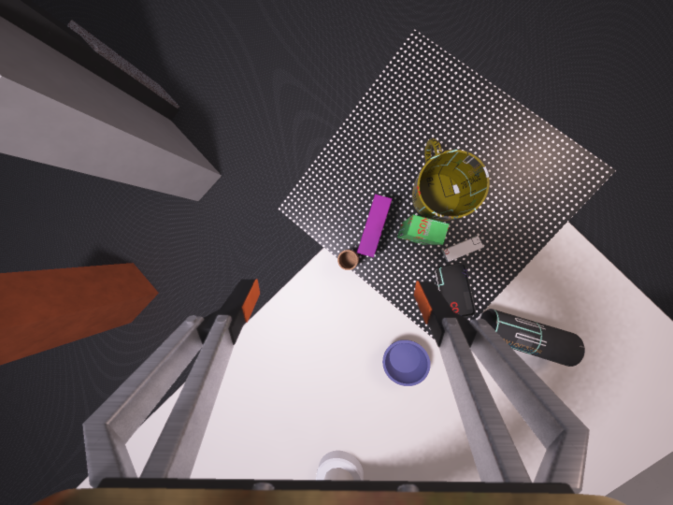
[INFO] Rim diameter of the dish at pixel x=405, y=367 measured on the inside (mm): 72
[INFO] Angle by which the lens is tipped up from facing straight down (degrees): 9
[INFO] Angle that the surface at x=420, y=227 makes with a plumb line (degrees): 90
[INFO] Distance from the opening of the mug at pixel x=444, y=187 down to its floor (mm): 89
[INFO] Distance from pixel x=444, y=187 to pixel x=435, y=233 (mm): 159
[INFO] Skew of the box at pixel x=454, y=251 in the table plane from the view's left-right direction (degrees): 24
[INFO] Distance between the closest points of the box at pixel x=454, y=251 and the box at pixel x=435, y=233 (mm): 35
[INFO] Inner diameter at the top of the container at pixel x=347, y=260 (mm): 30
